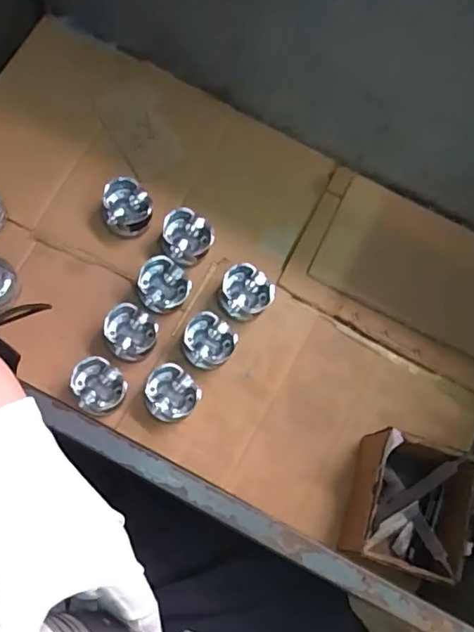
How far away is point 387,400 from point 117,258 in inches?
20.28

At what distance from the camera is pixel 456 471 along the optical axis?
0.805m

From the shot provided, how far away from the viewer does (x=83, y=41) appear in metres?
1.034

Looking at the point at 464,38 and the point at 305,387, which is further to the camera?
the point at 305,387

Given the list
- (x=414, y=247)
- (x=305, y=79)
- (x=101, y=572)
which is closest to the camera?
(x=101, y=572)

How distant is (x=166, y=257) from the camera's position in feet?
2.916

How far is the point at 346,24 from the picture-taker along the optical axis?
848mm

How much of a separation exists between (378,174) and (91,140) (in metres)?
0.512

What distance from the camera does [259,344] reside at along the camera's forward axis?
2.959 feet

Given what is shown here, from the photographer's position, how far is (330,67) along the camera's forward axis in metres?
0.918

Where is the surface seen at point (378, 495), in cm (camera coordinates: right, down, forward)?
(20.4, 26.6, 77.7)

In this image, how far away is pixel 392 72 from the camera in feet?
2.852

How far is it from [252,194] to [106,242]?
27.8 cm

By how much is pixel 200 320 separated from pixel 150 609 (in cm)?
62.3

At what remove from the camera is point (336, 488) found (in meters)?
0.833

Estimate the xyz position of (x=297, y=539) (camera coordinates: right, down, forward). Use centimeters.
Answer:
(4.3, 16.0, 36.9)

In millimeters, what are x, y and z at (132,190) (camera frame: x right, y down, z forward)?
(-178, -205, 913)

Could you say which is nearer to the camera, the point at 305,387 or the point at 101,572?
the point at 101,572

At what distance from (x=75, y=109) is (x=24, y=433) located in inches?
33.62

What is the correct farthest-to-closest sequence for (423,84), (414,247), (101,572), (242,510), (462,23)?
(414,247) → (423,84) → (462,23) → (242,510) → (101,572)

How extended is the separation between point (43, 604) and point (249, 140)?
3.097 ft

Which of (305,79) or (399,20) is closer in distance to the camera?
(399,20)

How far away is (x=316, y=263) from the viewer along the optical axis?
988mm
